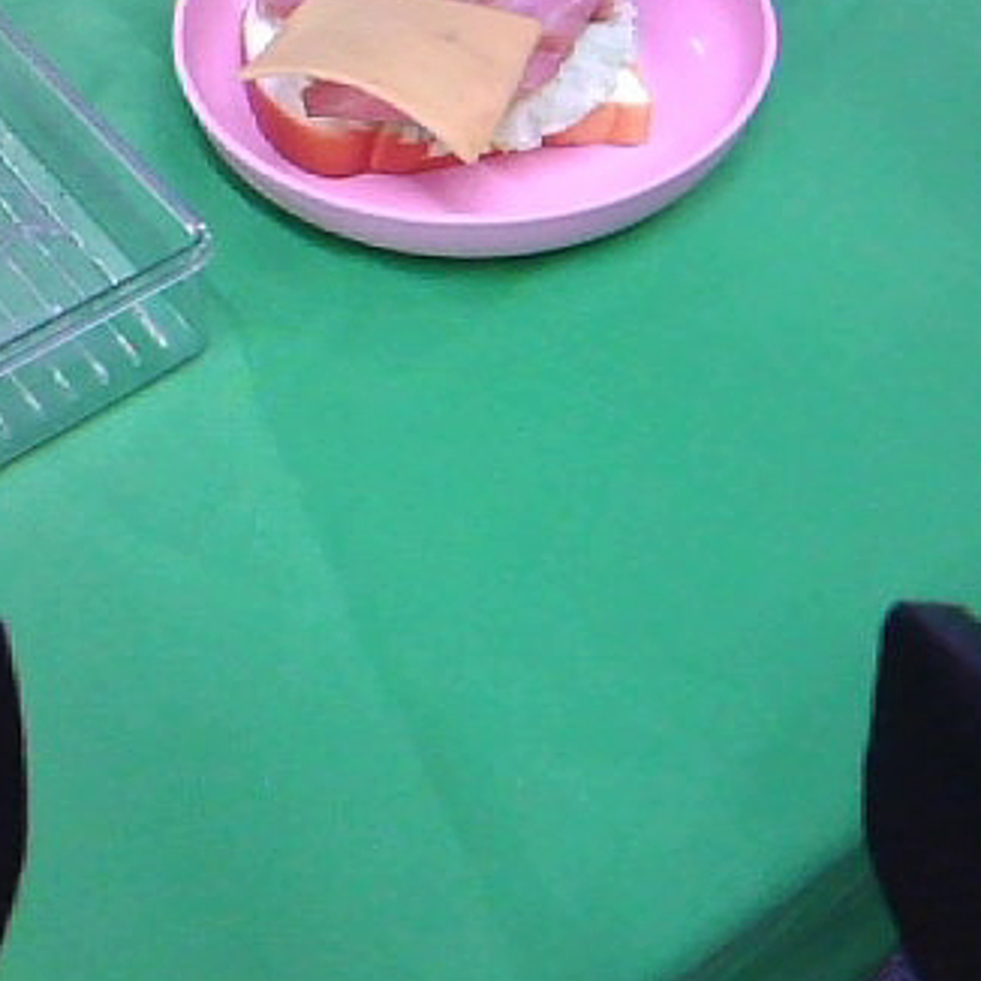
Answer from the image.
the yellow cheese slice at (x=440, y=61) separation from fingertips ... 377 millimetres
